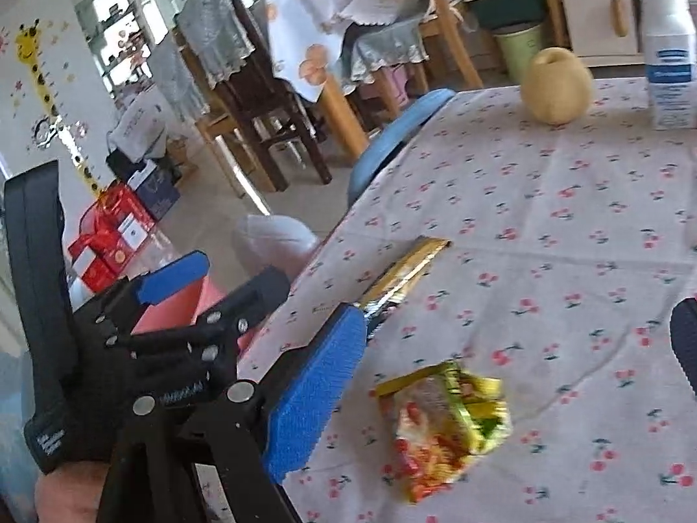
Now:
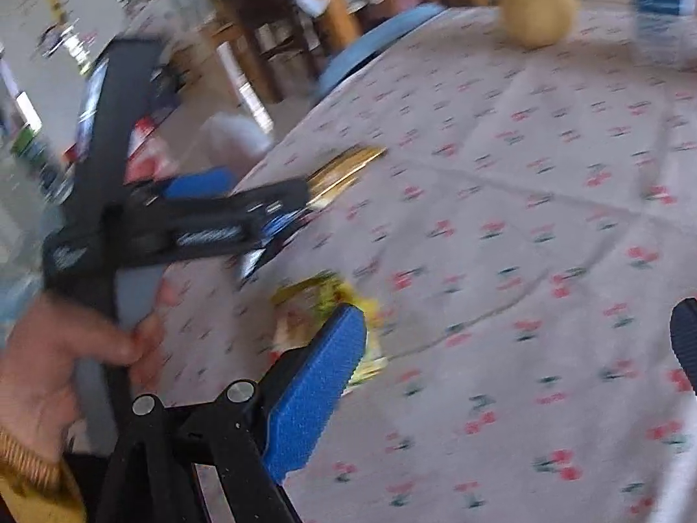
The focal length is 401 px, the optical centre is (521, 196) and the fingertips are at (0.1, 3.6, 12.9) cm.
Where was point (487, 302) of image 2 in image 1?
[586, 362]
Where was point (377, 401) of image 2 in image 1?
[507, 464]
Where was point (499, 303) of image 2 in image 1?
[597, 360]
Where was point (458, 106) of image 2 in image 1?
[506, 189]
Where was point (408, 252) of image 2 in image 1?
[500, 331]
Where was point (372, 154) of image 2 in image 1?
[437, 246]
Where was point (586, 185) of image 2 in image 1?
[643, 248]
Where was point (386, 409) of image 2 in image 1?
[518, 468]
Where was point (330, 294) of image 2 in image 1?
[454, 382]
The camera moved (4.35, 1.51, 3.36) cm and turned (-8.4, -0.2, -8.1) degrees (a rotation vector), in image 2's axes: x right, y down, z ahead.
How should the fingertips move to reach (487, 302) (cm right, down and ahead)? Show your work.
In image 1: (586, 362)
Lens distortion: small
With the camera's turn undone = (586, 362) rotated by (8.4, 0.2, 8.1) degrees = (565, 304)
Disparity in x = 565 - 487 = 78 px
Pixels from centre = 565 - 521 = 44 px
Depth = (focal length * move right - pixels from centre * move ahead) / disparity = (401 * 4.35 - 44 * 3.36) / 78 = (1744.35 - 147.84) / 78 = 1596.51 / 78 = 20.5 cm
Right of the camera = (x - centre x) * depth / focal length = (487 - 521) * 20.5 / 401 = -1.7 cm
Down from the camera = (y - centre y) * depth / focal length = (302 - 196) * 20.5 / 401 = 5.4 cm
From the fingertips = (right, down, depth) - fingertips = (-1.7, 5.4, 20.5) - (0.1, 3.6, 12.9) = (-1.8, 1.8, 7.6) cm
Would the fingertips close on that exact spot? no
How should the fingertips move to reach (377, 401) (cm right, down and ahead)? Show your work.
In image 1: (507, 464)
Lens distortion: too large to triangulate
Estimated depth ≈ 16.3 cm
Right of the camera ≈ -6.9 cm
Down from the camera ≈ 9.7 cm
From the fingertips = (right, down, depth) - fingertips = (-6.9, 9.7, 16.3) - (0.1, 3.6, 12.9) = (-7.0, 6.1, 3.4) cm
Would the fingertips close on that exact spot? no
